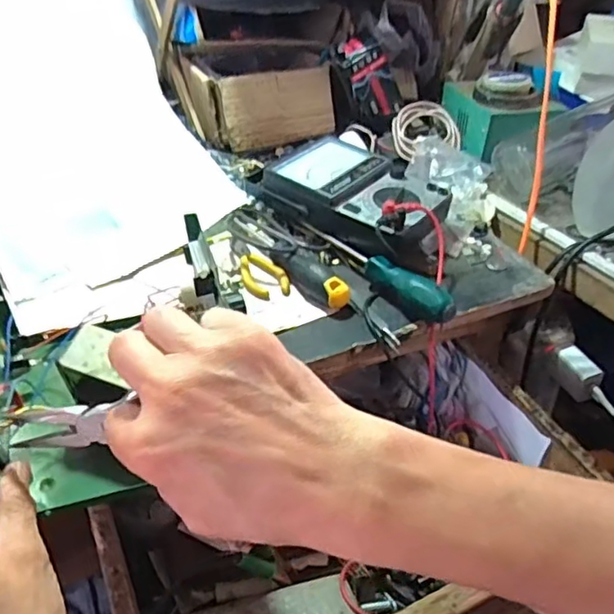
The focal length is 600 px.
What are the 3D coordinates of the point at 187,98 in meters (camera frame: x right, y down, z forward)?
(-0.156, -0.272, 0.784)

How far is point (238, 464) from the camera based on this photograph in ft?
0.834

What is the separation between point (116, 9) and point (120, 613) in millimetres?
588

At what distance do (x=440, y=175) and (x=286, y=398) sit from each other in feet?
1.581

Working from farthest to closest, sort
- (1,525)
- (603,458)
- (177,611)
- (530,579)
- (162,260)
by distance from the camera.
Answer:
1. (603,458)
2. (162,260)
3. (177,611)
4. (1,525)
5. (530,579)

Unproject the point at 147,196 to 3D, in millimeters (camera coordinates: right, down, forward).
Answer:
(-165, -115, 622)

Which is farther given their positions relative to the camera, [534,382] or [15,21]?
[534,382]

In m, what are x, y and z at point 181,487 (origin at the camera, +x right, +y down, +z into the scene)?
(-0.054, 0.078, 0.258)

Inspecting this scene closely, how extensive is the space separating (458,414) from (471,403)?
0.062 feet

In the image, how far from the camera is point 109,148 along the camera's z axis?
2.090 ft

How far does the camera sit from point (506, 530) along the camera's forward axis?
25.0 cm

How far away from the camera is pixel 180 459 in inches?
10.01

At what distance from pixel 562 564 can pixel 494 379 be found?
1.117ft

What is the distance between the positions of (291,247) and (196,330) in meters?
0.287

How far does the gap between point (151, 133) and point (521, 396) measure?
46.9 centimetres

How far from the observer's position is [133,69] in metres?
0.657

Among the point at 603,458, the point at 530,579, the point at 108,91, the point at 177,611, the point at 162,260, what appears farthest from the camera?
the point at 603,458

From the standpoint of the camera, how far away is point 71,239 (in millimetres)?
579

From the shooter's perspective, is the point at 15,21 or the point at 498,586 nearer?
the point at 498,586

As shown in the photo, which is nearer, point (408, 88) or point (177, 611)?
point (177, 611)

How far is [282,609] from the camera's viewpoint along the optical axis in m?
0.458

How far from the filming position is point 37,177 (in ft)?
1.960

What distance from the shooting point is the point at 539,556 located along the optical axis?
24.8 cm
